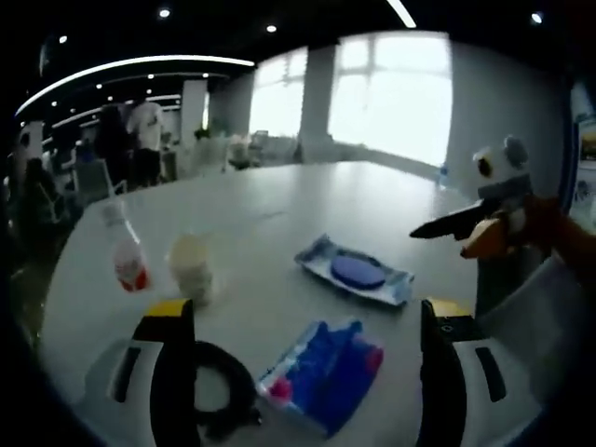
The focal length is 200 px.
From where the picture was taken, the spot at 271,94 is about 3.4 metres away.
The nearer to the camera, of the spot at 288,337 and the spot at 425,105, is the spot at 288,337.
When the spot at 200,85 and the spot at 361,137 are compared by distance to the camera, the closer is the spot at 361,137.
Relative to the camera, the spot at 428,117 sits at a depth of 1.7 metres.
